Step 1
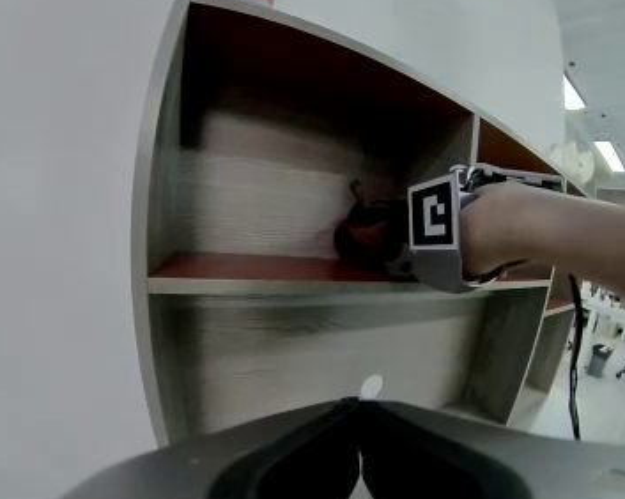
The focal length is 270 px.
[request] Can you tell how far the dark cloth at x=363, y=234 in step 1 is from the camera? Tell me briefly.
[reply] It's roughly 27.7 centimeters from the lens.
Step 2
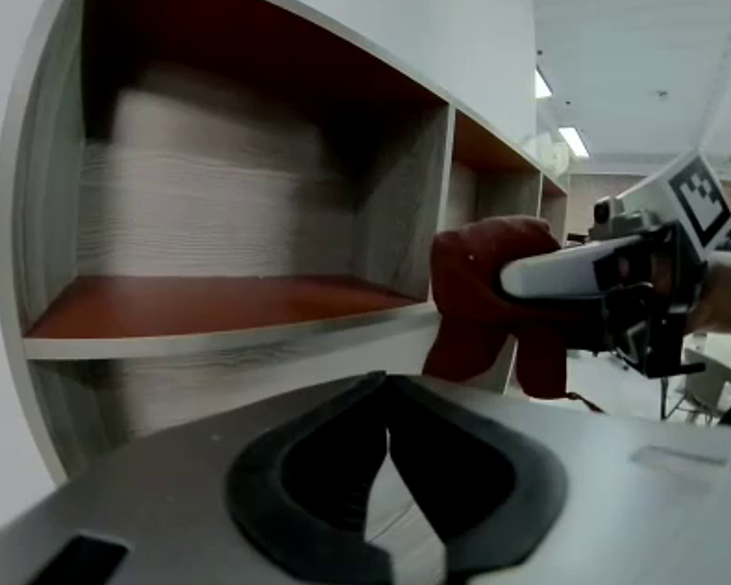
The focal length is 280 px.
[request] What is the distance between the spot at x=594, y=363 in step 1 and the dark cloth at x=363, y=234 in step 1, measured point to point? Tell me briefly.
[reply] It's about 303.9 centimeters.
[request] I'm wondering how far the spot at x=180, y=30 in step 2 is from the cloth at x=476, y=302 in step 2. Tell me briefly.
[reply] Best guess: 29.0 centimeters.
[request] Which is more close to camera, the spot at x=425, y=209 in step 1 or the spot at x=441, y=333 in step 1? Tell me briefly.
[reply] Looks like the spot at x=425, y=209 in step 1.
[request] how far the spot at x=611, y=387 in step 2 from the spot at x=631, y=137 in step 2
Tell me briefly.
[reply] approx 349.8 centimeters
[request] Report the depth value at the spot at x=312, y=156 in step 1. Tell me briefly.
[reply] The camera is 34.0 centimeters from the spot at x=312, y=156 in step 1.
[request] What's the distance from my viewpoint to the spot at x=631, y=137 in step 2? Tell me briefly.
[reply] The depth is 260.5 centimeters.
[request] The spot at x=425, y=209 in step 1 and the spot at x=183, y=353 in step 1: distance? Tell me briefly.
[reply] They're about 32.2 centimeters apart.
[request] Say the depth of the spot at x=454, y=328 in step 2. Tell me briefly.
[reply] The depth is 18.9 centimeters.
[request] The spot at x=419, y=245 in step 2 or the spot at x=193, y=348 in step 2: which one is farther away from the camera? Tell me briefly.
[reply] The spot at x=419, y=245 in step 2 is deeper.
